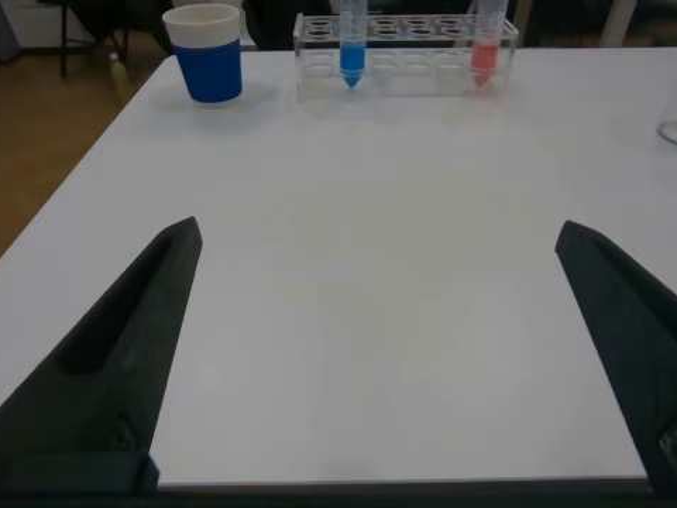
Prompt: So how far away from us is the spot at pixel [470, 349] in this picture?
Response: 26.2 centimetres

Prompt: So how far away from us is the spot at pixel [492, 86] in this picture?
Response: 54.2 centimetres

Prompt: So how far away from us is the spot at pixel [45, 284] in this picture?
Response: 30.9 centimetres

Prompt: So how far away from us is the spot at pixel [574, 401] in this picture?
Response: 23.6 centimetres

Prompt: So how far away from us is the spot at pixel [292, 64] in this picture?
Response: 60.9 centimetres

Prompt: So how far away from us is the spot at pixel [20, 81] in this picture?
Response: 242.1 centimetres

